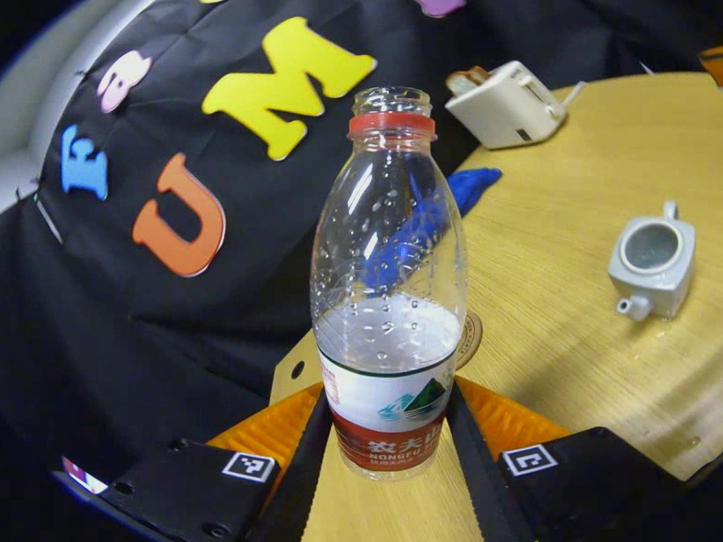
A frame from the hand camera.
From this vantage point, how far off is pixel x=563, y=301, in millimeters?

approx. 210 millimeters

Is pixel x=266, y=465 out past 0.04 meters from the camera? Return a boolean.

true

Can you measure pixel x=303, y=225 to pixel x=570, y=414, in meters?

approx. 0.613 meters

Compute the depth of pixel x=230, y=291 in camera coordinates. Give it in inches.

approx. 27.4 inches

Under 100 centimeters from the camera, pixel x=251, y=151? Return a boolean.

true

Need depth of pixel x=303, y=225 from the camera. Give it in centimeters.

approx. 64.0 centimeters

